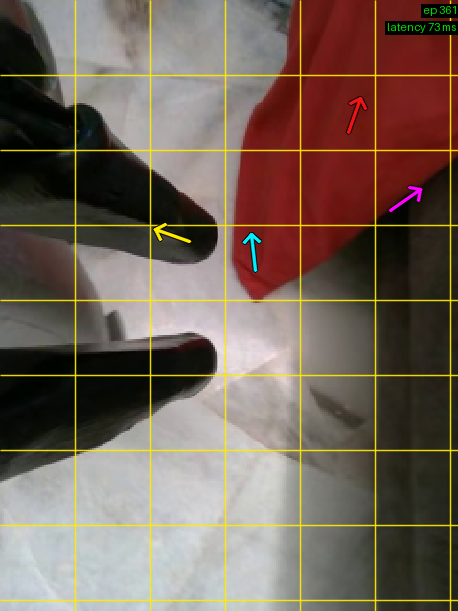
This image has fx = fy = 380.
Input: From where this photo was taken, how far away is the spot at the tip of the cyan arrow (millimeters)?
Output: 603 millimetres
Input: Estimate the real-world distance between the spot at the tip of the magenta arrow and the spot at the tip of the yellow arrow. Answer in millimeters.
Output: 396 millimetres
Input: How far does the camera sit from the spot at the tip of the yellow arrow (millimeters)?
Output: 72 millimetres
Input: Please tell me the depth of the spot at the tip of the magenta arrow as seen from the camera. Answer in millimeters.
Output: 388 millimetres
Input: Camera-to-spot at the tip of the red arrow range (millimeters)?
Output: 295 millimetres
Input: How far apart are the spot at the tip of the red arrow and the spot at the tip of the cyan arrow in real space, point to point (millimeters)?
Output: 319 millimetres
